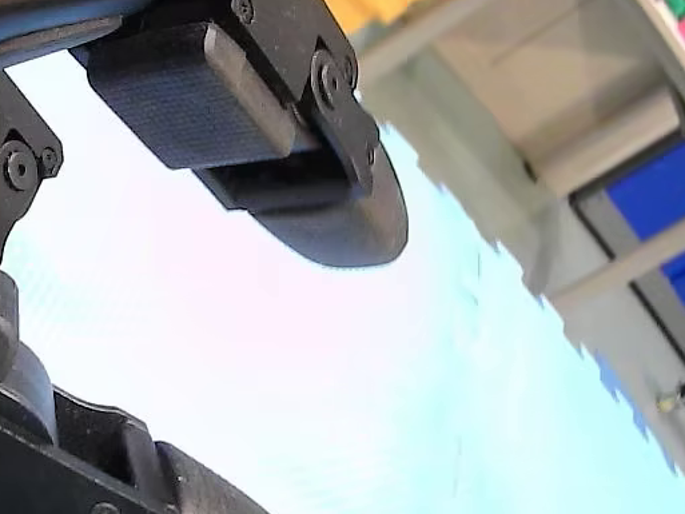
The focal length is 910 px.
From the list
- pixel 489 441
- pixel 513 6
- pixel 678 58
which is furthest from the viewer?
pixel 513 6

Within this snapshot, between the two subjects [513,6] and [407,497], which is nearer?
[407,497]

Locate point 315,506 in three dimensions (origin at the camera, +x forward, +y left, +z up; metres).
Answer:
(0.352, 0.010, -0.101)

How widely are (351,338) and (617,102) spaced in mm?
2935

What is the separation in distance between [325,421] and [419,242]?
168mm

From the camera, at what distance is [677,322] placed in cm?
350.4

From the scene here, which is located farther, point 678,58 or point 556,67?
point 556,67

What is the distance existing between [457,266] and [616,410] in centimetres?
20.0

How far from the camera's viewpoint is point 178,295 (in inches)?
14.02

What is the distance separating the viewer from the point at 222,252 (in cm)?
39.0

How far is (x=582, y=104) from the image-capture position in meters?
3.15

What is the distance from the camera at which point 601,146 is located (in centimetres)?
320.1

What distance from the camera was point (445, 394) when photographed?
0.47 meters

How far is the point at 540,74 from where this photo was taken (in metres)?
3.12

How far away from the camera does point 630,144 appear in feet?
10.31

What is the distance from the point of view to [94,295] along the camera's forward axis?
0.32 meters

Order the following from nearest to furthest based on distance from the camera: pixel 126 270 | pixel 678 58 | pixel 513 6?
1. pixel 126 270
2. pixel 678 58
3. pixel 513 6

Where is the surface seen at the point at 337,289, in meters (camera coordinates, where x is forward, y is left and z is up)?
(0.441, 0.003, -0.016)

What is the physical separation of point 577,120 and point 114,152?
3.04 meters

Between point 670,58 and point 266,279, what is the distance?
5.797 feet

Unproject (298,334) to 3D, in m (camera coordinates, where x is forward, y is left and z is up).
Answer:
(0.401, 0.020, -0.034)

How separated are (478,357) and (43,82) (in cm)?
29.1

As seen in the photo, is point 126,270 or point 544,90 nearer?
point 126,270
